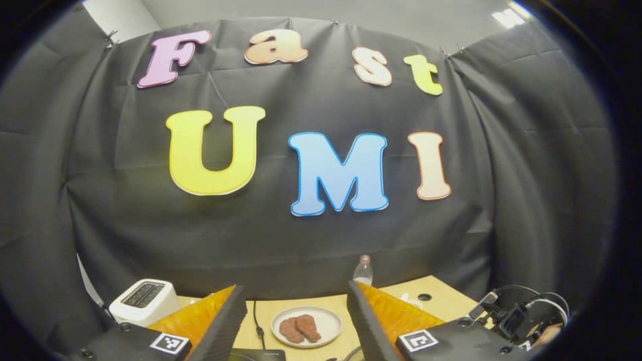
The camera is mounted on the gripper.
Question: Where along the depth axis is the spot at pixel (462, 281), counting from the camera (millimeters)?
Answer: Approximately 811 mm

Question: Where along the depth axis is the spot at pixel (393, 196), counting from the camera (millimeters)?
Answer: Approximately 801 mm

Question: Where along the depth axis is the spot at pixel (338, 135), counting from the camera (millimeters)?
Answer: Approximately 766 mm

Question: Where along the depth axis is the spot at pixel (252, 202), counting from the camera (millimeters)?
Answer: Approximately 678 mm

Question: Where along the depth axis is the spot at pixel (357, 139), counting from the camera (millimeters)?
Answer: Approximately 765 mm

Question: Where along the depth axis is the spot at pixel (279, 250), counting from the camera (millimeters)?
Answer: Approximately 703 mm

